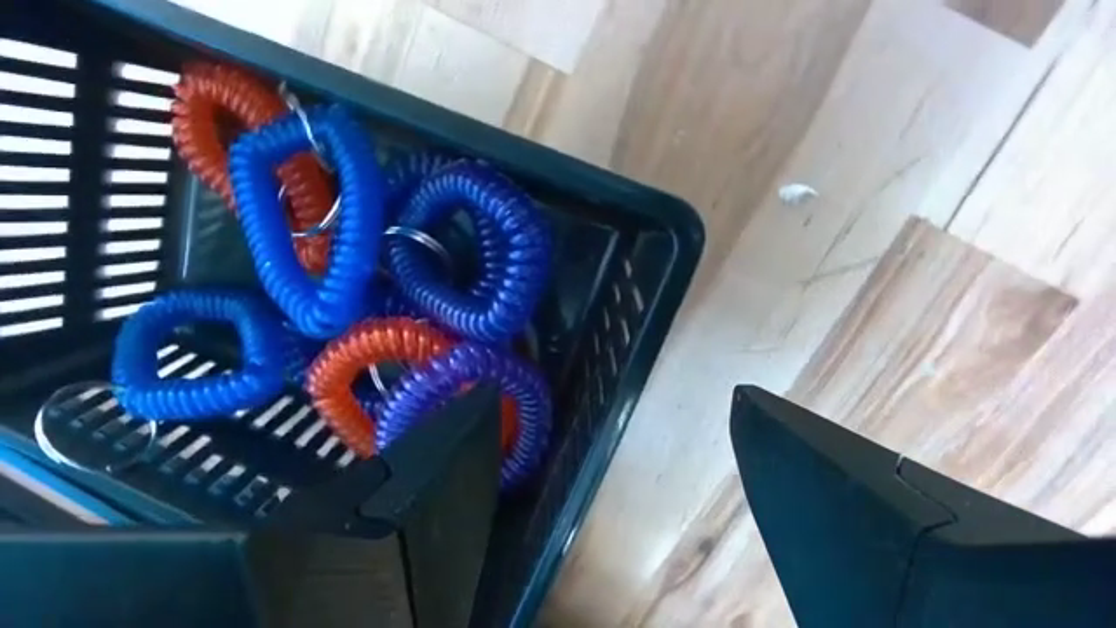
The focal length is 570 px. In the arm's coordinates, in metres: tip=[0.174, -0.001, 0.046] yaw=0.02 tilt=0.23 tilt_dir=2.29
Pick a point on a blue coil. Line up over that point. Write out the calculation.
Blue coil: pixel (323, 304)
Going straight down, the gripper lands at: (613, 417)
Error right in the image ≈ -0.069 m
Error up in the image ≈ 0.018 m
Image right, in the arm's axes = (cos(yaw), sin(yaw)) = (cos(0.02), sin(0.02)) = (1.000, 0.020)
Image up, in the arm's axes = (-sin(yaw), cos(yaw)) = (-0.020, 1.000)
Move = error right × image right + error up × image up = -0.069 × (1.000, 0.020) + 0.018 × (-0.020, 1.000) = (-0.069, 0.017) m
Goal = tip + move = (0.174, -0.001) + (-0.069, 0.017) = (0.105, 0.016) m
Distance to move = √((-0.069)² + 0.017²) = 0.071 m
Already lined up (within 0.02 m)? 0.071 ≥ 0.02, so no
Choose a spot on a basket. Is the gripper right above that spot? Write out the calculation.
Basket: pixel (126, 234)
Going straight down, the gripper lands at: (613, 417)
Error right in the image ≈ -0.141 m
Error up in the image ≈ 0.035 m
Image right, in the arm's axes = (cos(yaw), sin(yaw)) = (cos(0.02), sin(0.02)) = (1.000, 0.020)
Image up, in the arm's axes = (-sin(yaw), cos(yaw)) = (-0.020, 1.000)
Move = error right × image right + error up × image up = -0.141 × (1.000, 0.020) + 0.035 × (-0.020, 1.000) = (-0.142, 0.032) m
Goal = tip + move = (0.174, -0.001) + (-0.142, 0.032) = (0.032, 0.031) m
Distance to move = √((-0.142)² + 0.032²) = 0.146 m
Lined up (within 0.02 m)? 0.146 ≥ 0.02, so no
